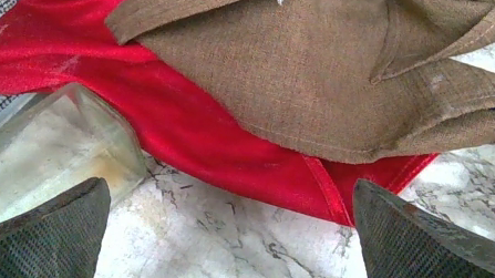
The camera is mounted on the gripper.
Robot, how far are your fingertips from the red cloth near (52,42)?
Around 173 mm.
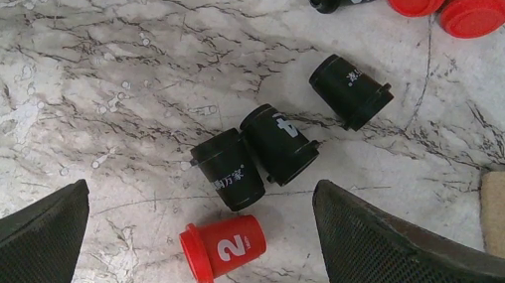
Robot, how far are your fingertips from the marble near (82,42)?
Around 162 mm.
